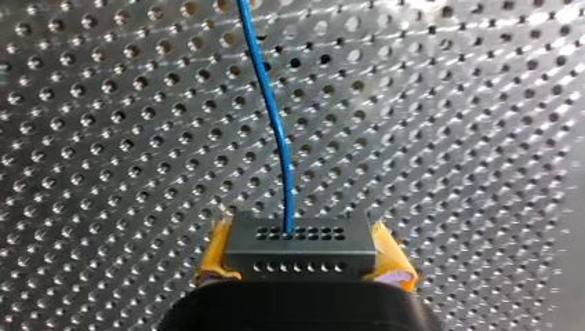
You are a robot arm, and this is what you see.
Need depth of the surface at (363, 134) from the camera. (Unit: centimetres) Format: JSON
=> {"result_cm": 29.4}
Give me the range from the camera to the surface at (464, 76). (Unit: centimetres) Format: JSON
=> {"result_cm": 28.2}
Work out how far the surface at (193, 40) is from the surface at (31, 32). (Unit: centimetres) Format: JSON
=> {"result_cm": 9.6}
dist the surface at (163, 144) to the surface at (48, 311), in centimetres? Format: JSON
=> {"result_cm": 17.5}
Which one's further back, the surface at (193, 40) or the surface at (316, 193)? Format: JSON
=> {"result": "surface at (316, 193)"}
